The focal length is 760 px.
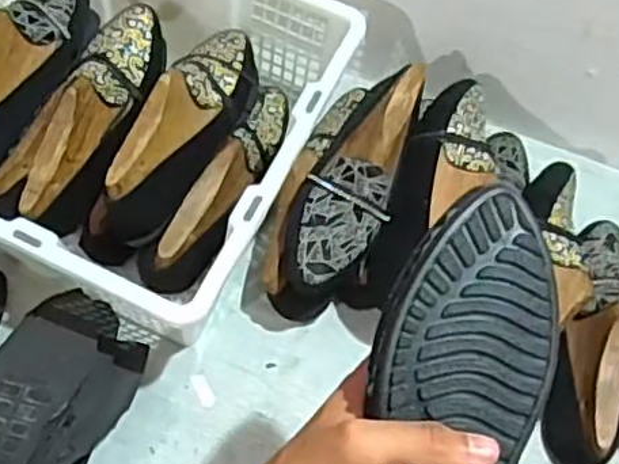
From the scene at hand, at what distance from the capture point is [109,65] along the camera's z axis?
70.9cm

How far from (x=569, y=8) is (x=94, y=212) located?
0.464 meters

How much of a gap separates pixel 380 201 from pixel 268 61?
0.734ft

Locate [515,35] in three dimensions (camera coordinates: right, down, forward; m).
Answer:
(0.192, -0.187, 0.756)

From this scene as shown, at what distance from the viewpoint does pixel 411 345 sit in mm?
351

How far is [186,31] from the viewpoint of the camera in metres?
0.816

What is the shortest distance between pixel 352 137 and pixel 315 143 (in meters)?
0.048

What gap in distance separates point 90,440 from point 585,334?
1.455ft

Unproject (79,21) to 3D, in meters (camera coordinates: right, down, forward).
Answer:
(-0.231, -0.211, 0.744)

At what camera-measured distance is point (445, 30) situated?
78.2cm

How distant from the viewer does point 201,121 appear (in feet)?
2.282

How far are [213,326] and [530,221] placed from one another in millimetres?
432

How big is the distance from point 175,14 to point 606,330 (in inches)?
20.63

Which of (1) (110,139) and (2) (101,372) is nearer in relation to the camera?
(2) (101,372)

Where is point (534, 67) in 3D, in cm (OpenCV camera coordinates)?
(21.6, -16.2, 77.9)

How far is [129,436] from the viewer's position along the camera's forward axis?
2.222 ft

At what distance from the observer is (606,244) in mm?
776

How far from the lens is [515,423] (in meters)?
0.353

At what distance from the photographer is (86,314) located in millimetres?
677
